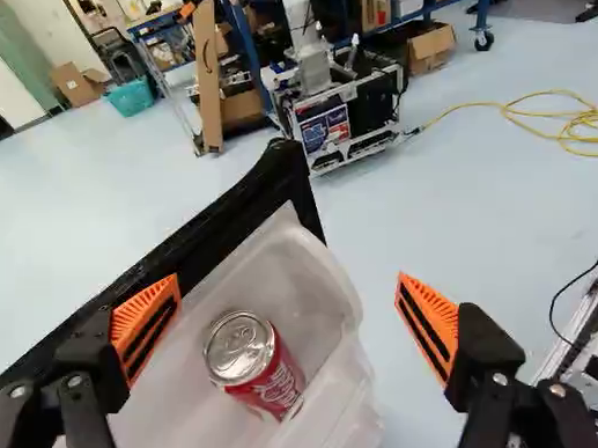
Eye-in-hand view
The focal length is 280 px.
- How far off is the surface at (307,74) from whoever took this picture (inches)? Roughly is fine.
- 54 in
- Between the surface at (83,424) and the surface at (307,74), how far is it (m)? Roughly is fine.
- 1.52 m
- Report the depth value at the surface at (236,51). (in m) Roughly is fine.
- 2.39 m
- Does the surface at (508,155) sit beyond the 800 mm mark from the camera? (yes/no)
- yes
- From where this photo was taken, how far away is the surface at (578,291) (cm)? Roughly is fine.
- 87 cm
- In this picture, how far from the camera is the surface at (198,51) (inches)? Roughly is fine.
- 69 in
